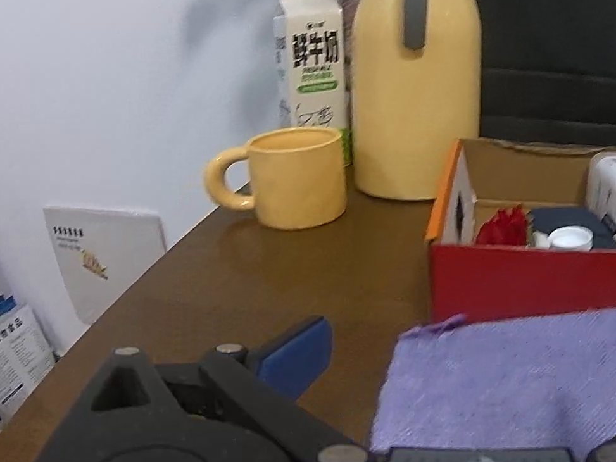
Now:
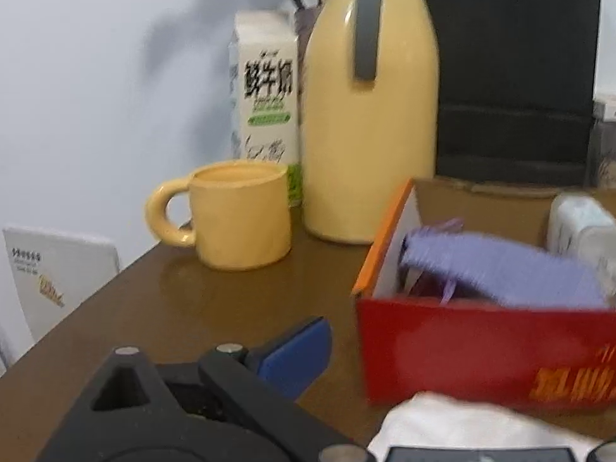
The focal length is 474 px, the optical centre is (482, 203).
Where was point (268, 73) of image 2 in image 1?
[315, 43]
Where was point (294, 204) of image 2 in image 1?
[346, 166]
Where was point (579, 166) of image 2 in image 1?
[614, 126]
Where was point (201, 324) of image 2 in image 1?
[269, 280]
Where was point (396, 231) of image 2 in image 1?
[453, 187]
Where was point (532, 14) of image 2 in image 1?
out of view
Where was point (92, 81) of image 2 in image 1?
[131, 59]
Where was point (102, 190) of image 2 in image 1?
[146, 163]
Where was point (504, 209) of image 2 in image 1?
[547, 166]
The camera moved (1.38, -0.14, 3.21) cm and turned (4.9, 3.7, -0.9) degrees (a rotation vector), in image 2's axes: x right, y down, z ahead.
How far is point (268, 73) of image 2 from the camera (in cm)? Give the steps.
Same point in image 1: (315, 43)
Lens distortion: too large to triangulate
Depth by eye ≈ 48.0 cm
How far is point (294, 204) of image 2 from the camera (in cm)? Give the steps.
Same point in image 1: (346, 166)
Lens distortion: too large to triangulate
Depth by eye ≈ 53.2 cm
